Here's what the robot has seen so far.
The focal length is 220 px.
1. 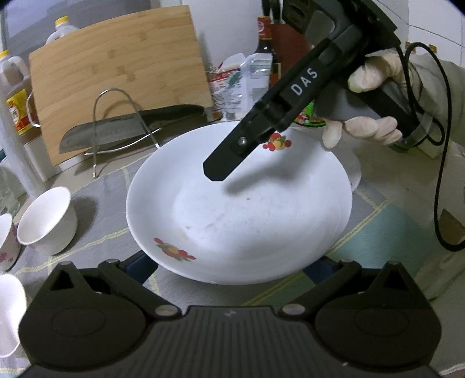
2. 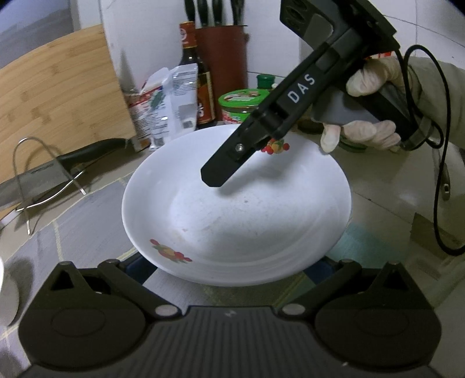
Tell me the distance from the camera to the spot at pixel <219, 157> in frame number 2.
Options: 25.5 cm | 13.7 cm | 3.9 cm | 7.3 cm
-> 13.7 cm
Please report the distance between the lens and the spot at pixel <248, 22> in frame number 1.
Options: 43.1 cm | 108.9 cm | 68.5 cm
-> 43.1 cm
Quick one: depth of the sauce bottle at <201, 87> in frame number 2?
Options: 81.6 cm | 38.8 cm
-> 38.8 cm
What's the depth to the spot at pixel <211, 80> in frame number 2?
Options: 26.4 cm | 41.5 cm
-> 41.5 cm
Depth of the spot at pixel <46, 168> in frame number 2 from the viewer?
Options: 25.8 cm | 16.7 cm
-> 25.8 cm
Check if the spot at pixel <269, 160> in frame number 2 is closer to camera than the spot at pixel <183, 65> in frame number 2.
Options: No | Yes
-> Yes
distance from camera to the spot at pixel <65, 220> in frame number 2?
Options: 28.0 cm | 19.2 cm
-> 28.0 cm
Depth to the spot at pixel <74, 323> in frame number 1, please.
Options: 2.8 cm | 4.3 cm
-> 4.3 cm
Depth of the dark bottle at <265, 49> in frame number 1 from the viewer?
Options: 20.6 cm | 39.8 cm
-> 39.8 cm
